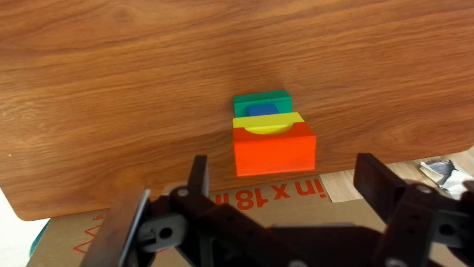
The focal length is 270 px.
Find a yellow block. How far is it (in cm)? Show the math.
Pixel: (267, 124)
Edge pixels: (233, 127), (304, 121)
Span in the image = √((304 − 233)² + (127 − 121)²) = 71 px
Real span ≈ 6.0 cm
Distance = focal length × real span / span in the image = 270 × 6.0 / 71 = 22.8 cm
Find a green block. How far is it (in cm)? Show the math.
Pixel: (279, 97)
Edge pixels: (234, 106), (291, 100)
Span in the image = √((291 − 234)² + (106 − 100)²) = 57 px
Real span ≈ 5.8 cm
Distance = focal length × real span / span in the image = 270 × 5.8 / 57 = 27.5 cm
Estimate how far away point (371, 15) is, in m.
0.276
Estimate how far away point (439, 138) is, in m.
0.333
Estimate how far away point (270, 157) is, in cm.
21.4
